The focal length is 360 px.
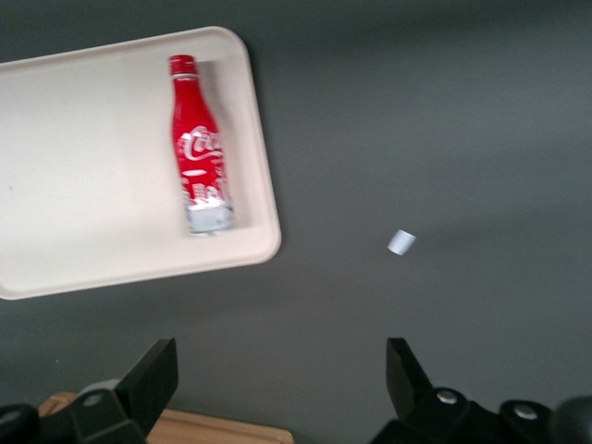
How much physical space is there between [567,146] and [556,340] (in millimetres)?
258

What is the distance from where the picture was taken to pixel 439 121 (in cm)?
40.5

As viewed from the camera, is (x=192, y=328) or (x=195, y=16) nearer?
(x=195, y=16)

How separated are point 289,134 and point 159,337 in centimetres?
31.4

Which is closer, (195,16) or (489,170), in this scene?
(195,16)

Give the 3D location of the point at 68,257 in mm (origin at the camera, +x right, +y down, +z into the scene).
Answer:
(-288, 44, 440)

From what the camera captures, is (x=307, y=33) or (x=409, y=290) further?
(x=409, y=290)

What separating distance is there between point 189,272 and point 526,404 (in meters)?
0.40

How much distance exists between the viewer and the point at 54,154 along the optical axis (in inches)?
16.13

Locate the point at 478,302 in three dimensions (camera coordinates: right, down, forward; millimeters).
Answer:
(232, 105, 461)

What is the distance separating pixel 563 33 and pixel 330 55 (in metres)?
0.25

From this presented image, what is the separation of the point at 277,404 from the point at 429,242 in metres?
0.30

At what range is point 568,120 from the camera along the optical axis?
0.40 m

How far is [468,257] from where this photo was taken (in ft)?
1.46

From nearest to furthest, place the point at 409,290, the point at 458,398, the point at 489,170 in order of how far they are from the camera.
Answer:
the point at 458,398
the point at 489,170
the point at 409,290

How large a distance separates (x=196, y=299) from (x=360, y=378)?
247 millimetres

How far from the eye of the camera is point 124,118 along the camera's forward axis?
0.40m

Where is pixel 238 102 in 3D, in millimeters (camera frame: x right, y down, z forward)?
(-70, -135, 399)

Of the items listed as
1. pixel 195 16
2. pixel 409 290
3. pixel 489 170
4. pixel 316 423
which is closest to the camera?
pixel 195 16

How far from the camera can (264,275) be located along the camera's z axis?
17.71 inches

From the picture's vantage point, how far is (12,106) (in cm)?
39.6

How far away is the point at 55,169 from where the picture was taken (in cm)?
41.4

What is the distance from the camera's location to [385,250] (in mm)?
442
